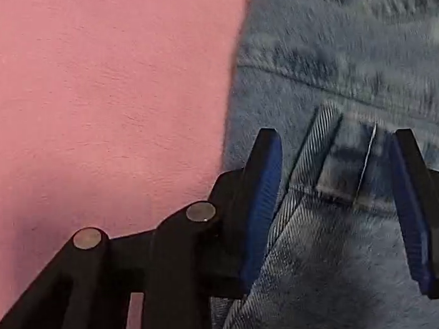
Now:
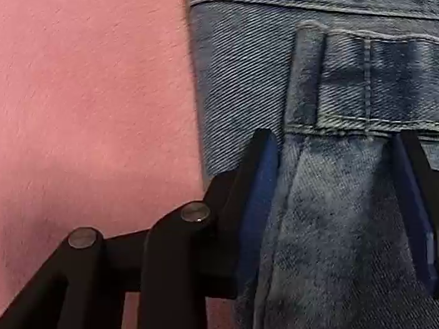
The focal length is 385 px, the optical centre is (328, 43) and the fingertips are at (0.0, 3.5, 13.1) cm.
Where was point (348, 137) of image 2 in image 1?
[337, 203]
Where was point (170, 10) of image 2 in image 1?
[219, 61]
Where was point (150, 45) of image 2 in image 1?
[195, 87]
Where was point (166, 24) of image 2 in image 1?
[213, 72]
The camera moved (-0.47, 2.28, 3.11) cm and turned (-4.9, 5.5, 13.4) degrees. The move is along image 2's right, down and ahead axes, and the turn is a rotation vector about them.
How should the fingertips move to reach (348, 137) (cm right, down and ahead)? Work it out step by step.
Match in image 1: (337, 203)
Lens distortion: too large to triangulate
Depth ~ 12.6 cm
Right of the camera = (x - centre x) * depth / focal length = (348 - 328) * 12.6 / 385 = 0.7 cm
Down from the camera = (y - centre y) * depth / focal length = (137 - 43) * 12.6 / 385 = 3.1 cm
Offset = (right, down, depth) - fingertips = (0.7, 3.1, 12.6) - (0.0, 3.5, 13.1) = (0.7, -0.4, -0.5) cm
Between the fingers? yes
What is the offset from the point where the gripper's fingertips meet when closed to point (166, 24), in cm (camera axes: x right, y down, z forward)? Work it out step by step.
Match in image 1: (213, 72)
Lens distortion: too large to triangulate
Depth ~ 15.3 cm
Right of the camera ~ -6.9 cm
Down from the camera ~ -0.8 cm
Offset = (right, down, depth) - fingertips = (-6.9, -0.8, 15.3) - (0.0, 3.5, 13.1) = (-6.9, -4.3, 2.2) cm
Between the fingers? no
